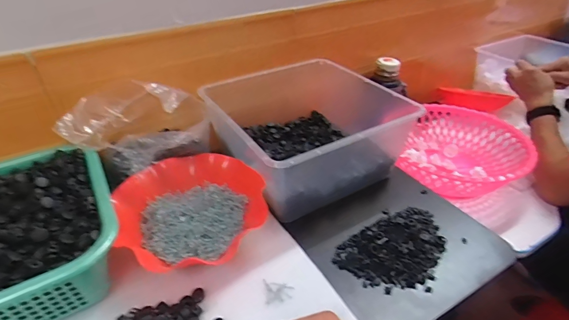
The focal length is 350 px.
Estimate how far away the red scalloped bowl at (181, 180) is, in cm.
53.5
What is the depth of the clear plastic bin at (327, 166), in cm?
67.7
